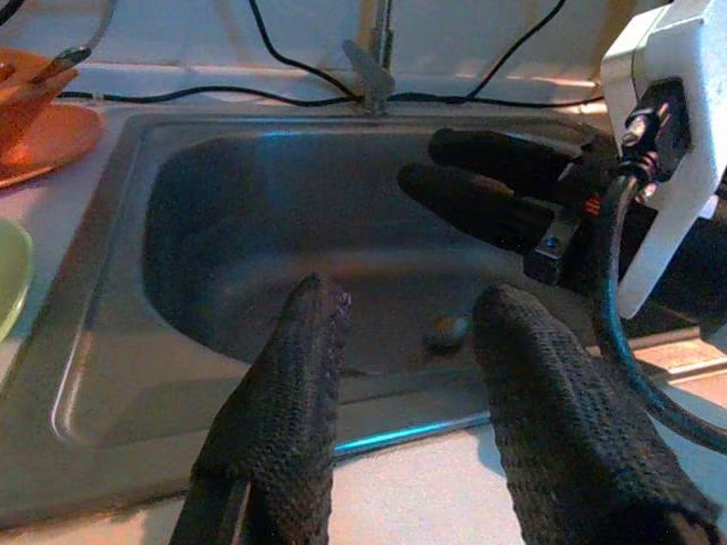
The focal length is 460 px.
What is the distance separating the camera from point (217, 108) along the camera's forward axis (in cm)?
49.6

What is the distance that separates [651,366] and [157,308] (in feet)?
0.74

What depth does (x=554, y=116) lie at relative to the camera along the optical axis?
1.957 ft

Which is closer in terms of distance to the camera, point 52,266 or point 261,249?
point 52,266

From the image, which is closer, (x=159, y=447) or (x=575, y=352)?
(x=575, y=352)

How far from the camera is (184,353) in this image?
18.3 centimetres

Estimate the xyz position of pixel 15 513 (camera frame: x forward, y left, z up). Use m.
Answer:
(0.123, 0.095, -0.066)

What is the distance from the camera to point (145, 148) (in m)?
0.38

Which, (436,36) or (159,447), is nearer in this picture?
(159,447)

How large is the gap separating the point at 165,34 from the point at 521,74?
0.45m

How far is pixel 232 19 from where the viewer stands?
19.05 inches

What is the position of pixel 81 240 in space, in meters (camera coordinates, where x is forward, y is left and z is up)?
(0.254, 0.160, 0.018)

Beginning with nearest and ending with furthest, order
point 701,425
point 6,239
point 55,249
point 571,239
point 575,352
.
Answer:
1. point 575,352
2. point 701,425
3. point 571,239
4. point 6,239
5. point 55,249

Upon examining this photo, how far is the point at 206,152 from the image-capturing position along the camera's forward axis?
42.6 cm

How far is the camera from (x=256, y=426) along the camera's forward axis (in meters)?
0.06

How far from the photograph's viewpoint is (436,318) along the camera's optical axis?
52.1cm

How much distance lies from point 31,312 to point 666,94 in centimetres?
24.6

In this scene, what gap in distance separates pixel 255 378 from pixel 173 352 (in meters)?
0.13

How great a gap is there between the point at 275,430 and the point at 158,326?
0.514ft

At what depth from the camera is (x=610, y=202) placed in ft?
0.38

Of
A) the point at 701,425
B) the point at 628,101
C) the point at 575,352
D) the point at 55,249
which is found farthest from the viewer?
the point at 55,249

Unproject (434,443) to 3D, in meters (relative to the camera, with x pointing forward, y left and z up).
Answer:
(0.156, -0.024, -0.059)

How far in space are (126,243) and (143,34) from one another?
0.33 m
